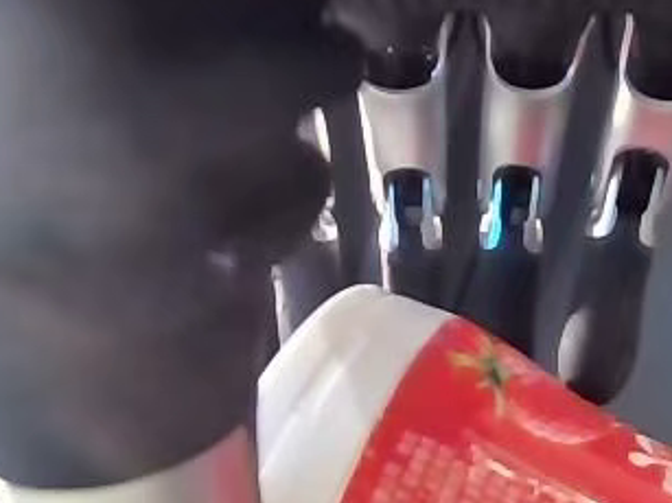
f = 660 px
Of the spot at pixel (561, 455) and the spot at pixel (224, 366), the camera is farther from the spot at pixel (561, 455).
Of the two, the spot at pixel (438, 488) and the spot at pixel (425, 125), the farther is the spot at pixel (425, 125).
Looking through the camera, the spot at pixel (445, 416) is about 0.092 m away.
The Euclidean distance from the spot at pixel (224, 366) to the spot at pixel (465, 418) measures 0.044 m.
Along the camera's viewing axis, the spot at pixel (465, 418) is 0.092 m out.
